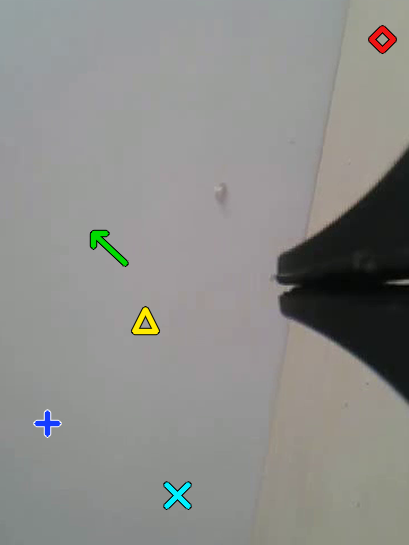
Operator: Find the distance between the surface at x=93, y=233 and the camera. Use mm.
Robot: 591
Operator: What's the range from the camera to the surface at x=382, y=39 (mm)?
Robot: 653
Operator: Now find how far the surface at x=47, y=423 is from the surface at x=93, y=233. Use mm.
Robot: 207
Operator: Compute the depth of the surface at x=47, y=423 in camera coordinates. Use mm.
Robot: 578
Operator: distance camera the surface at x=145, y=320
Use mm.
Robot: 620
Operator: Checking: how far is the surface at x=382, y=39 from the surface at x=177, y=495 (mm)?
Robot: 569
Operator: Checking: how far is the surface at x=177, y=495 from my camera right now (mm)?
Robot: 644
